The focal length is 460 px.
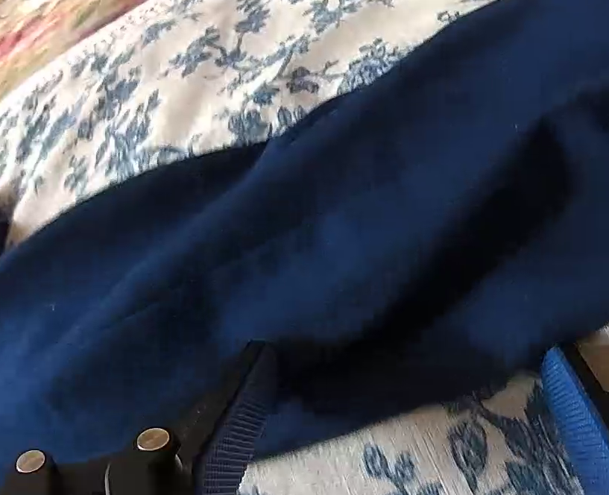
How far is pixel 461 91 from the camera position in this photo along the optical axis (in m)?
0.137

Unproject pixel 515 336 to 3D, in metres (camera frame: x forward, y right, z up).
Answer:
(0.106, 0.053, -0.023)

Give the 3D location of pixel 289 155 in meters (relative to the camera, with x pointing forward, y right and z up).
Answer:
(0.144, -0.005, 0.029)

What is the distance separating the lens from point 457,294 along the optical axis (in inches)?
4.60

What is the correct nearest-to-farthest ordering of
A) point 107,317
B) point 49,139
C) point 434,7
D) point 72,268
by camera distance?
point 107,317
point 72,268
point 434,7
point 49,139

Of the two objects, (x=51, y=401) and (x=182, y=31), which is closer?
(x=51, y=401)

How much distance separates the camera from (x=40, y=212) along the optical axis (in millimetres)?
239

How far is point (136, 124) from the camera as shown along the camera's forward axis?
0.246 m

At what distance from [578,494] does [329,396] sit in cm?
7.0

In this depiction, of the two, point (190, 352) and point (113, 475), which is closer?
point (113, 475)

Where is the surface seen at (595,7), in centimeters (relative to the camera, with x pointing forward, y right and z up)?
(13.1, 10.6, 9.3)

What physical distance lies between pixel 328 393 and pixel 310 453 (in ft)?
0.063

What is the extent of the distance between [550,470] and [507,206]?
0.071 metres

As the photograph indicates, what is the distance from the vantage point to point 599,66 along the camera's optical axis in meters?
0.120

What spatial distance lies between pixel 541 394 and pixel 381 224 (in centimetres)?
6.3

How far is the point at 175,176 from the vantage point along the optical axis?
17.5 centimetres

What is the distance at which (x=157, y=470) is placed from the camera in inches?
2.79

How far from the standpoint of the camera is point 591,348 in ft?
0.325

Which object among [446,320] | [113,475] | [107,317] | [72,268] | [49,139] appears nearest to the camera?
[113,475]

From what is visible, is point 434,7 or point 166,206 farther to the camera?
point 434,7

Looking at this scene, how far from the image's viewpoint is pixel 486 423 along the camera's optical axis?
105 mm
